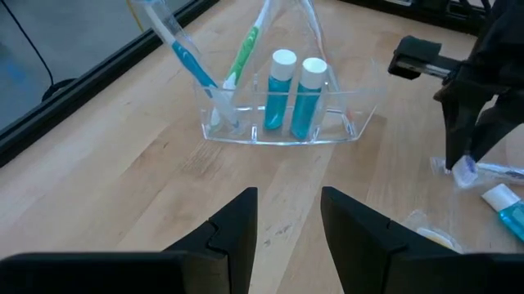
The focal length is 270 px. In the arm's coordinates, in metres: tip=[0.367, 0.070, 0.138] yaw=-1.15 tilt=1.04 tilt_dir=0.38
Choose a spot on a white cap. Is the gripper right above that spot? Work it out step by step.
White cap: at (501, 197)
Spot straight below the gripper: (264, 280)
Gap right in the picture ≈ 0.232 m
Gap up in the picture ≈ 0.073 m
Picture right, in the arm's axes = (cos(yaw), sin(yaw)) = (cos(-1.15), sin(-1.15)) = (0.408, -0.913)
Picture up, in the arm's axes = (-sin(yaw), cos(yaw)) = (0.913, 0.408)
Move = gap right × picture right + gap up × picture up = 0.232 × (0.408, -0.913) + 0.073 × (0.913, 0.408) = (0.161, -0.182) m
New position = tip + move = (0.367, 0.070) + (0.161, -0.182) = (0.528, -0.112) m
Length of the move = √(0.161² + (-0.182)²) = 0.243 m
Lined up (within 0.02 m)? 0.243 ≥ 0.02, so no
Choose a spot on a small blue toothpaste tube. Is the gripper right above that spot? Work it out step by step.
Small blue toothpaste tube: at (284, 57)
Spot straight below the gripper: (264, 280)
Gap right in the picture ≈ 0.012 m
Gap up in the picture ≈ 0.173 m
Picture right, in the arm's axes = (cos(yaw), sin(yaw)) = (cos(-1.15), sin(-1.15)) = (0.408, -0.913)
Picture up, in the arm's axes = (-sin(yaw), cos(yaw)) = (0.913, 0.408)
Move = gap right × picture right + gap up × picture up = 0.012 × (0.408, -0.913) + 0.173 × (0.913, 0.408) = (0.163, 0.060) m
New position = tip + move = (0.367, 0.070) + (0.163, 0.060) = (0.530, 0.130) m
Length of the move = √(0.163² + 0.060²) = 0.174 m
Lined up (within 0.02 m)? 0.174 ≥ 0.02, so no
